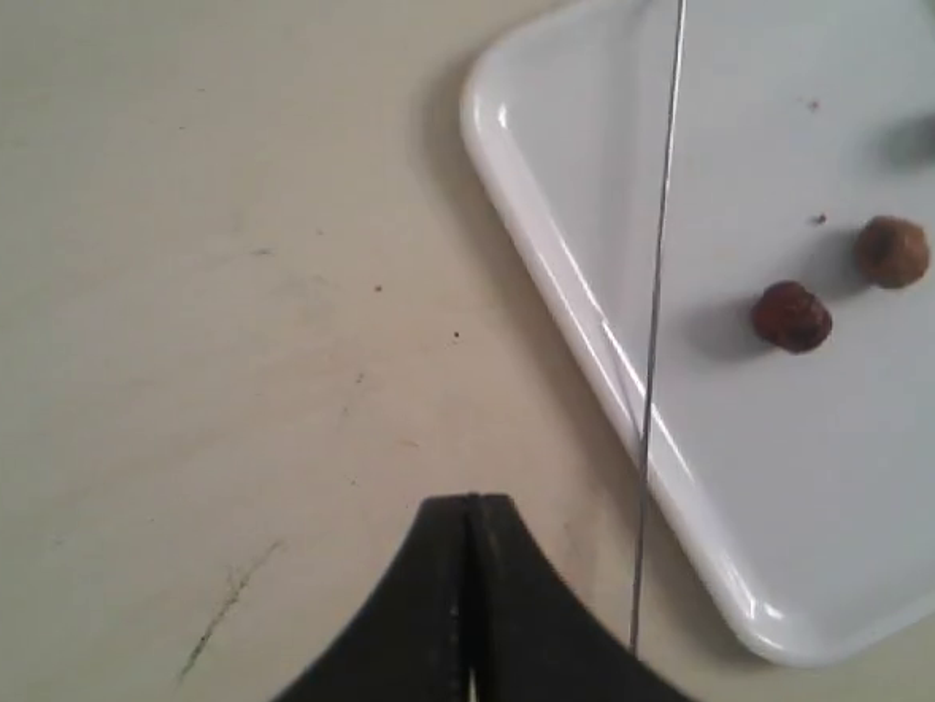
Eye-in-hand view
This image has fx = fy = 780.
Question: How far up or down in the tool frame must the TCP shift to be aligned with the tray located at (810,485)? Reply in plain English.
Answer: The up/down offset of the tray located at (810,485) from the tool axis, in the end effector's frame, is 80 millimeters down.

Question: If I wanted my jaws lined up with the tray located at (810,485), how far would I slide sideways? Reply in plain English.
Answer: The arm's lateral step to align the jaws with the tray is 131 millimeters right.

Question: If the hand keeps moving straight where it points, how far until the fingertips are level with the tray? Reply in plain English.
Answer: The remaining forward travel before the fingers are even with the tray is 156 millimeters.

